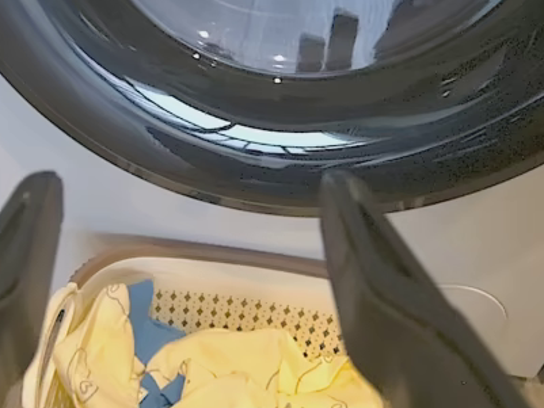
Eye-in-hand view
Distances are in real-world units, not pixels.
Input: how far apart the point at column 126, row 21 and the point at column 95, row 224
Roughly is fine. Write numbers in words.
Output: Twenty-one centimetres
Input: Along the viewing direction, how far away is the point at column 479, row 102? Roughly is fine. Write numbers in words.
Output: Forty-three centimetres
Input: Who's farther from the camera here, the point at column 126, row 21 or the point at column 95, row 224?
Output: The point at column 95, row 224
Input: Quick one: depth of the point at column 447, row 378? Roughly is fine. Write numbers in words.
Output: Seven centimetres
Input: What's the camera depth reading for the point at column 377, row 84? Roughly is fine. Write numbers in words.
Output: Forty-four centimetres
